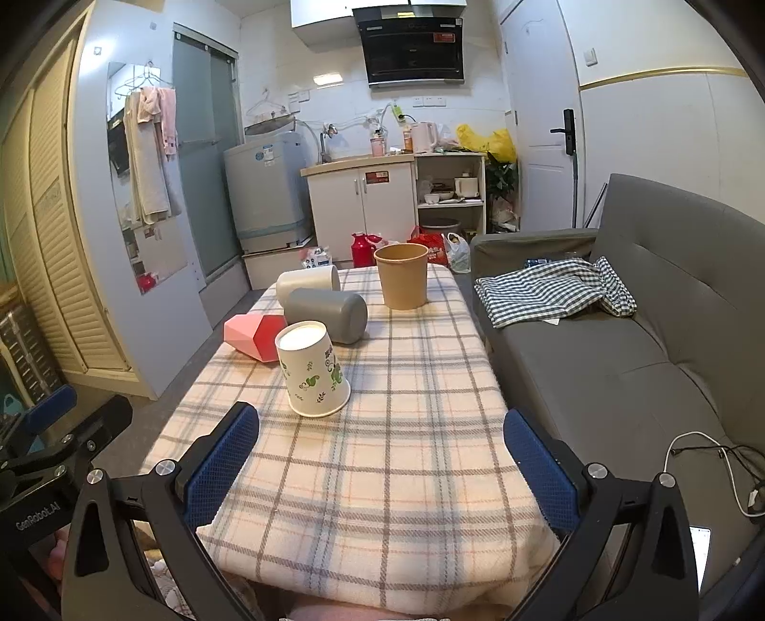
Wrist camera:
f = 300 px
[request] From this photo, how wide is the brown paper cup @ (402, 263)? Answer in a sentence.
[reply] The true width of the brown paper cup @ (402, 263) is 73 millimetres.
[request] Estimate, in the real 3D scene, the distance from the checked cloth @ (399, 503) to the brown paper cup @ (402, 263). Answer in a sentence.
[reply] The distance separating the checked cloth @ (399, 503) and the brown paper cup @ (402, 263) is roughly 324 millimetres.
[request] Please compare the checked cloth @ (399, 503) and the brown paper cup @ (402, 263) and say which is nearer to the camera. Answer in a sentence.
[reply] Measured from the camera, the closer of the checked cloth @ (399, 503) and the brown paper cup @ (402, 263) is the checked cloth.
